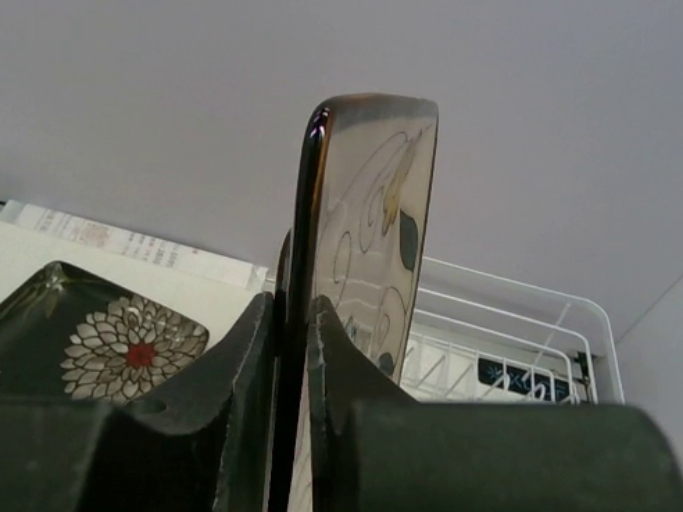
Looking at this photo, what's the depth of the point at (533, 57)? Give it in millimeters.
Close to 431 mm.
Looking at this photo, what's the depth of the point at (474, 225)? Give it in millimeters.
Close to 557 mm.
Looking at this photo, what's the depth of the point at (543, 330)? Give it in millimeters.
Close to 626 mm.
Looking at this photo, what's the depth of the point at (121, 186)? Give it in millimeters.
Close to 601 mm.
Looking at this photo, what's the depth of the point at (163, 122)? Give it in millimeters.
Close to 531 mm.
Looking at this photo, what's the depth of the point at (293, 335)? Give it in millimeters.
Close to 124 mm.
